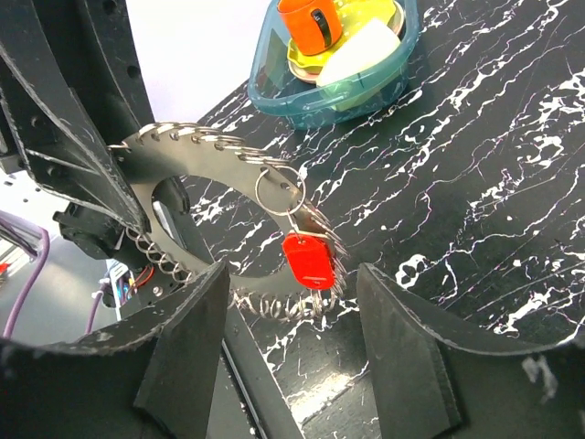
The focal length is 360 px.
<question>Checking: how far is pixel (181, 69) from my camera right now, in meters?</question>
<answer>That's 0.694 meters.</answer>
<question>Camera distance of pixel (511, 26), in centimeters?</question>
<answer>Depth: 48.2 centimeters.</answer>
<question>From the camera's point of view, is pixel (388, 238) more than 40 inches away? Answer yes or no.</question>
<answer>no</answer>
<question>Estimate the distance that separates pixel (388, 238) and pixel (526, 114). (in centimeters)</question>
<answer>Looks like 21.2 centimeters.</answer>
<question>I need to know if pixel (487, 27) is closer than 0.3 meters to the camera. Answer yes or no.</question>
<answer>no</answer>
